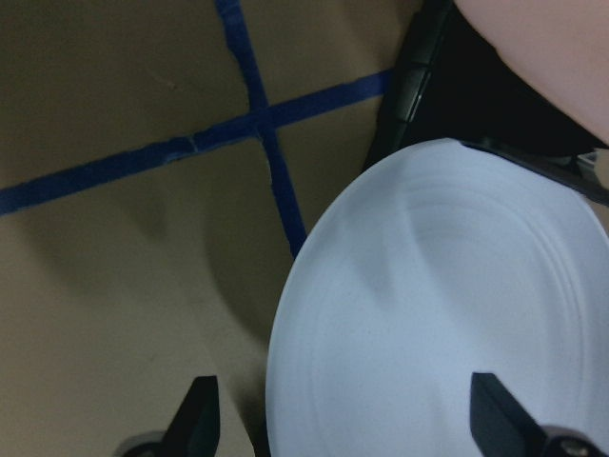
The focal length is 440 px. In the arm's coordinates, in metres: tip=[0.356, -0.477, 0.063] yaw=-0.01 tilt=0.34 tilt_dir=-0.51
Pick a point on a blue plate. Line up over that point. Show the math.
Blue plate: at (447, 315)
Where the gripper would land: (314, 345)
Offset right in the picture ≈ 0.073 m
Offset up in the picture ≈ -0.002 m
Picture right, in the arm's axes = (cos(yaw), sin(yaw)) = (cos(-0.01), sin(-0.01)) = (1.000, -0.010)
Picture up, in the arm's axes = (-sin(yaw), cos(yaw)) = (0.010, 1.000)
Move = offset right × picture right + offset up × picture up = 0.073 × (1.000, -0.010) + (-0.002) × (0.010, 1.000) = (0.073, -0.003) m
New position = tip + move = (0.356, -0.477) + (0.073, -0.003) = (0.429, -0.480) m
Distance to move = √(0.073² + (-0.003)²) = 0.073 m
Lined up before the move (within 0.02 m)? 0.073 ≥ 0.02, so no
